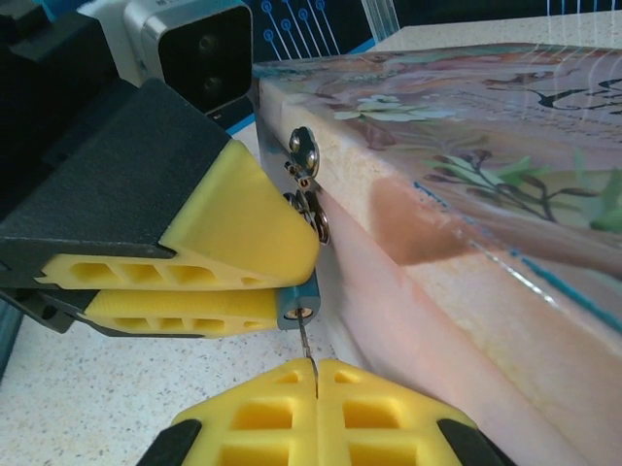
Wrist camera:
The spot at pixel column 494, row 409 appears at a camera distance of 2.4 inches.
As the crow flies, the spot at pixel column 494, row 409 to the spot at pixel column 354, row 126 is 2.7 inches.
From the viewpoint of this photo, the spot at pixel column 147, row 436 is 9.2 inches away.
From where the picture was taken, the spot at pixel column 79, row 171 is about 3.4 inches away.
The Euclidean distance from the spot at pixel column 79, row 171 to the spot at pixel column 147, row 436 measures 8.1 inches.
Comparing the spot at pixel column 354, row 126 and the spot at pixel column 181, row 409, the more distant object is the spot at pixel column 181, row 409.
